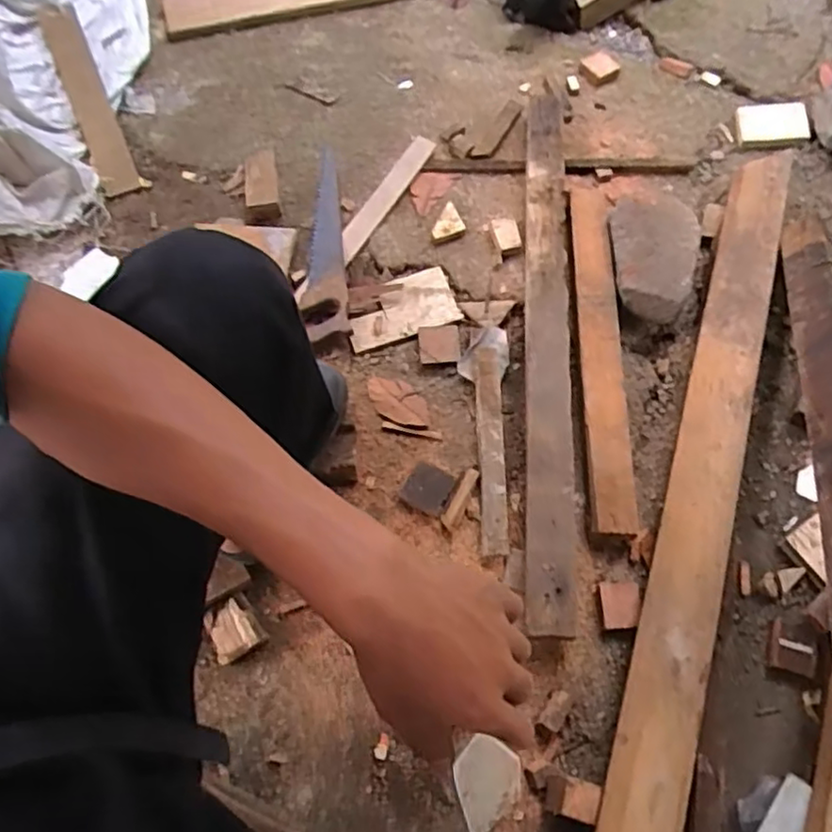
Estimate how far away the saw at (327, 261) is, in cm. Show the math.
Opposite edges: (323, 149), (331, 342)
True span ≈ 31.4 cm
Apparent span = sqrt((331 - 323)^2 + (342 - 149)^2) = 193 px
Focal length ≈ 660 px
Distance = focal length * true span / apparent span = 660 * 31.4 / 193 = 107.4 cm
